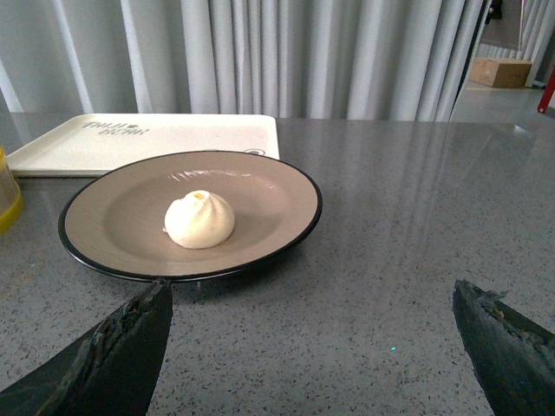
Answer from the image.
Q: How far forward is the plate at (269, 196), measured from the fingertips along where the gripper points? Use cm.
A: I'd say 23.7 cm.
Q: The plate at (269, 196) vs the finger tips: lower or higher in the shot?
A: The plate at (269, 196) is higher in the shot.
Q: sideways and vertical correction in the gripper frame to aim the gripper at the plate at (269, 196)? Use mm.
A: Move 17 mm to the left and 92 mm down.
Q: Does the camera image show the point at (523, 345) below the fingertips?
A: Yes.
